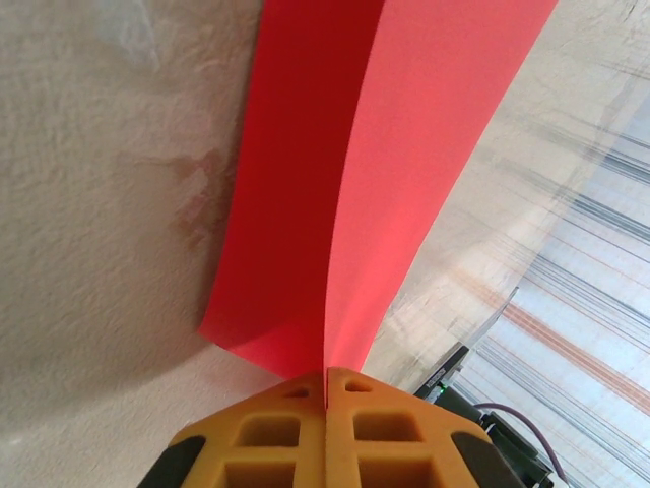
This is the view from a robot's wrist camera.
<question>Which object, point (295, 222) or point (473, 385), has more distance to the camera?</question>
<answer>Given point (295, 222) and point (473, 385), the farther one from the lens is point (473, 385).</answer>
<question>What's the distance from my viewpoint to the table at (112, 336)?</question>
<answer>Seen from the camera, the table at (112, 336) lies at a depth of 6.9 cm.</answer>
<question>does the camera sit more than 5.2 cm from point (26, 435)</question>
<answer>yes</answer>
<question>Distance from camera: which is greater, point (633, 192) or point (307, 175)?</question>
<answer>Looking at point (633, 192) and point (307, 175), the one further back is point (633, 192).</answer>
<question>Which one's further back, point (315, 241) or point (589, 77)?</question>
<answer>Of point (315, 241) and point (589, 77), the more distant from the viewpoint is point (589, 77).</answer>
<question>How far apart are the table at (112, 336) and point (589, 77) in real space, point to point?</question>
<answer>Between the table at (112, 336) and point (589, 77), the distance is 25.6 cm.</answer>
